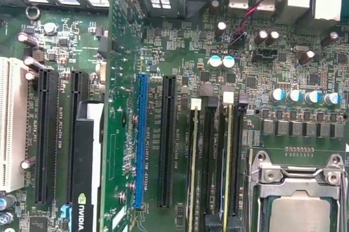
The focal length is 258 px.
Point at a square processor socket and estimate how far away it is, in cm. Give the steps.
Pixel: (299, 218)
Edge pixels: (270, 221), (330, 222)
Span in pixels = sqrt((330 - 270)^2 + (222 - 221)^2) = 60 px
Real span ≈ 4.4 cm
Distance from the camera = focal length * real span / span in pixels = 258 * 4.4 / 60 = 18.9 cm
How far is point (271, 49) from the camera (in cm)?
17.4
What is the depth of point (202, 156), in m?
0.181
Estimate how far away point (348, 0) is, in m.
0.174
